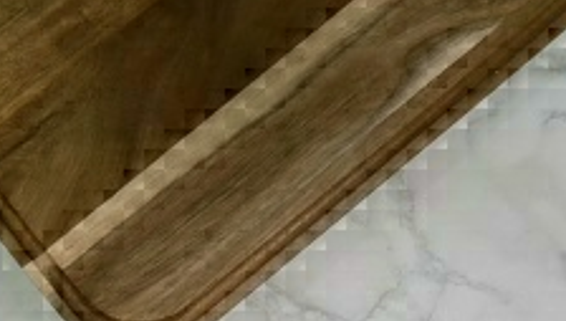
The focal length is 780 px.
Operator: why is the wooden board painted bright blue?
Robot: it isn't blue, it's brown with a visible wood grain.
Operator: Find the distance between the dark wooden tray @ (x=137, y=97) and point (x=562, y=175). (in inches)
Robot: Around 9.5 in, point to point.
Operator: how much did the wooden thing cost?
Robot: i can't tell the price from a photo.
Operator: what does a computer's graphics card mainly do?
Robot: it mainly renders images and video for display on the screen.
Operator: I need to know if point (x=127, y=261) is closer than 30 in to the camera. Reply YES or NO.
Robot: YES.
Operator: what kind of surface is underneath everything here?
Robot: it's a pale, marble-looking surface with grey veins.
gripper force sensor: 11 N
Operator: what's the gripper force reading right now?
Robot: the gripper force sensor reads 11 N.
